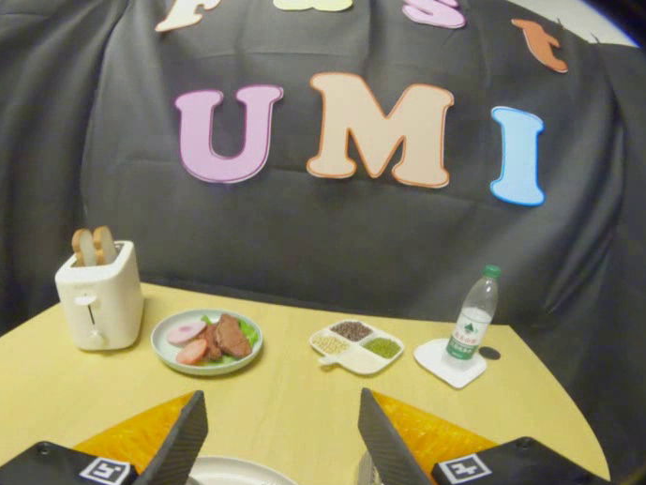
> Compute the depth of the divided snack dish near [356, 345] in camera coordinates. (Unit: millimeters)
~543 millimeters.
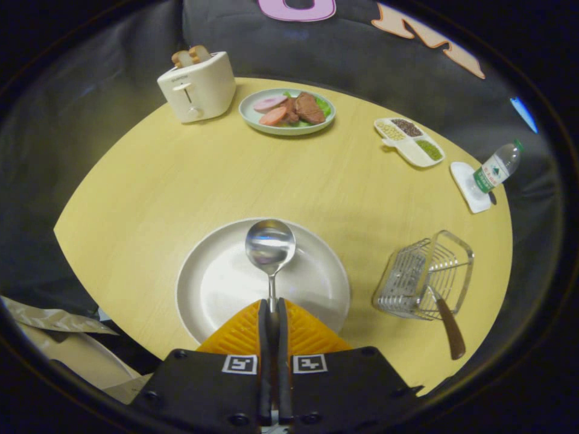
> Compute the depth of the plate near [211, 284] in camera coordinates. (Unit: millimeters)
~225 millimeters.
